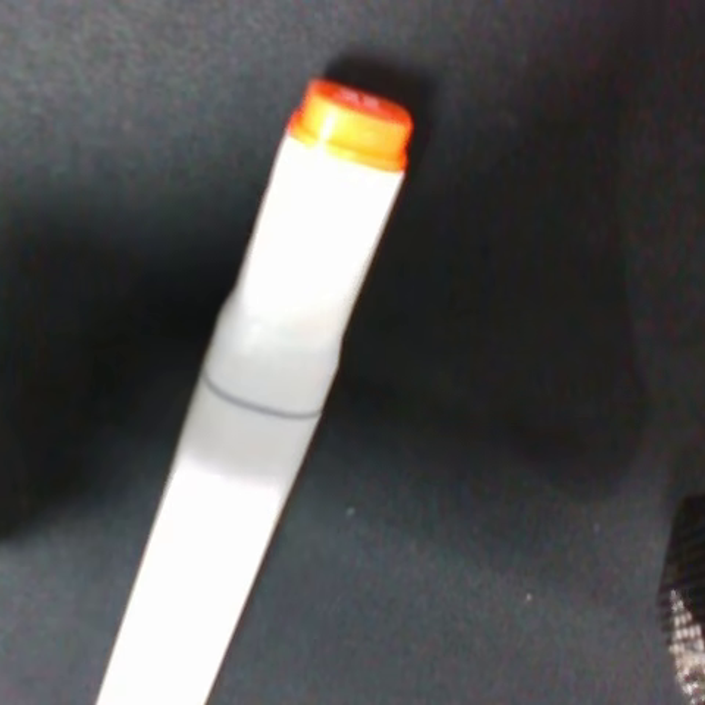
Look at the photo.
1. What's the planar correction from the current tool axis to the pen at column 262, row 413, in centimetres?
left 0.3cm; up 3.0cm
